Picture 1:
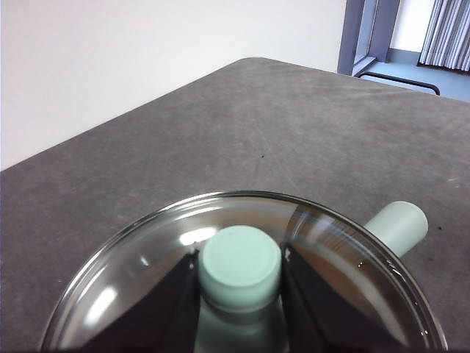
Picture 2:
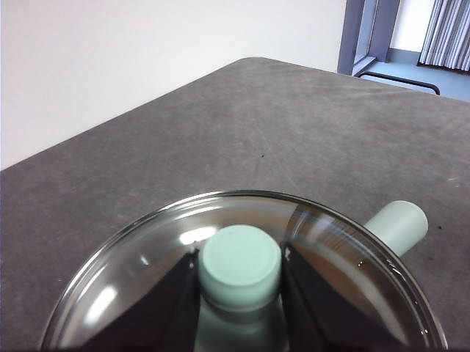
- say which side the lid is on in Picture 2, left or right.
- Right
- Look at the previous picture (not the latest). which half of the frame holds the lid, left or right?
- Right
